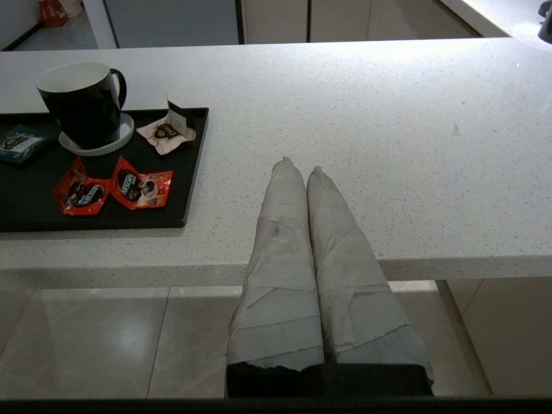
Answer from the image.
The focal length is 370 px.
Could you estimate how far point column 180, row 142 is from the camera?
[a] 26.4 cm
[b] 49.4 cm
[b]
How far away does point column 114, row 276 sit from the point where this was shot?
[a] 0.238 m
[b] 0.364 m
[b]
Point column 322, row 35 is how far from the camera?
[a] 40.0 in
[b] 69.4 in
[b]
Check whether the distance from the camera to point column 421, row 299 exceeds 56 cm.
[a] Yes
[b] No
[a]
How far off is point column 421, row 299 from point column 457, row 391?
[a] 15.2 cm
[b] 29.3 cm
[b]
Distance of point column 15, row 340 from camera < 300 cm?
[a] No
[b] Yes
[b]
